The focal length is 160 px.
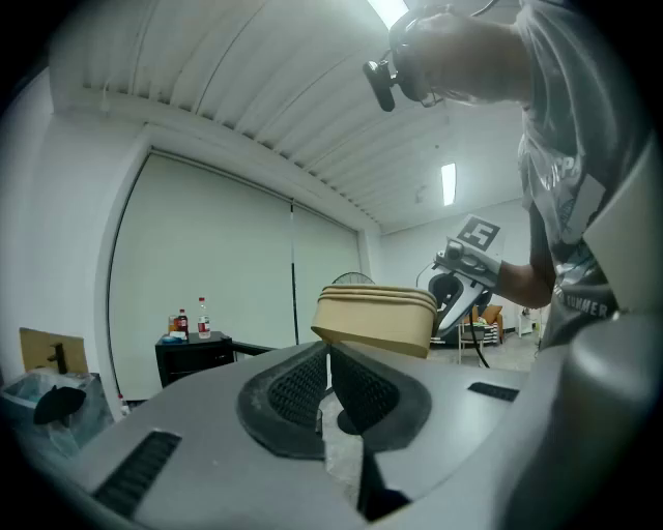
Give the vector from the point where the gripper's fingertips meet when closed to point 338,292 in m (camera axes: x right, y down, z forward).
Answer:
(0.003, -0.016, 0.092)

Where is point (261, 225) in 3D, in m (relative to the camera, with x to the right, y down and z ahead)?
(-0.719, -0.409, 1.546)

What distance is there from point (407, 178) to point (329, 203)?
3.968 feet

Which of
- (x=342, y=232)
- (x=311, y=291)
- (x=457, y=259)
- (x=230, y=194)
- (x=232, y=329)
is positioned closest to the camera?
(x=457, y=259)

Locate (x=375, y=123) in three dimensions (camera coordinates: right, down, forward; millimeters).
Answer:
(461, -1420, 1232)

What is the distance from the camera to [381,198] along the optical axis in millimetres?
2450

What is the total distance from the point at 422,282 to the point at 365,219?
2.89 m

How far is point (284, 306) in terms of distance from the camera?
5.062 feet

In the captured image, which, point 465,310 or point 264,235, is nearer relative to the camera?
point 465,310

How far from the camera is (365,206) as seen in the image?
268.4 cm

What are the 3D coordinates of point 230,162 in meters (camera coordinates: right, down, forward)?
(-0.982, -1.010, 1.231)

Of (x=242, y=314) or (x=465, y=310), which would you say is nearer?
(x=465, y=310)

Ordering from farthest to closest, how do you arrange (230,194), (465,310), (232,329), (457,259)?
(230,194), (232,329), (457,259), (465,310)

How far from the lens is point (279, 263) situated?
63.55 inches

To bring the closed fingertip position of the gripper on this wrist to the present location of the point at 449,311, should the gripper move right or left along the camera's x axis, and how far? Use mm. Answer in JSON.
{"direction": "right", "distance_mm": 135}

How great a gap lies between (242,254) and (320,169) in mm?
1421

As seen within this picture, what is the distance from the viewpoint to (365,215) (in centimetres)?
291.2

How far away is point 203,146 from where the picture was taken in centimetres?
98.6

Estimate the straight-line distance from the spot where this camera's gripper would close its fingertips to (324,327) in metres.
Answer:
0.08

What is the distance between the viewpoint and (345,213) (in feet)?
8.07

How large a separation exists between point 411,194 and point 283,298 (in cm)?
251.8

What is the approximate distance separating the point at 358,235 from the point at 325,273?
129.2 cm

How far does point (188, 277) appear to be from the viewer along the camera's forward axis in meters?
0.96

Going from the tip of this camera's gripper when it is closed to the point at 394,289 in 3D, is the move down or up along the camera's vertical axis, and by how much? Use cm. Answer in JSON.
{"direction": "up", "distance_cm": 2.6}

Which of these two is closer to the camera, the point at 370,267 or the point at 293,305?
the point at 293,305

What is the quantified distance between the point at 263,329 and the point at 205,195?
53.79 inches

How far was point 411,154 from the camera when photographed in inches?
62.07
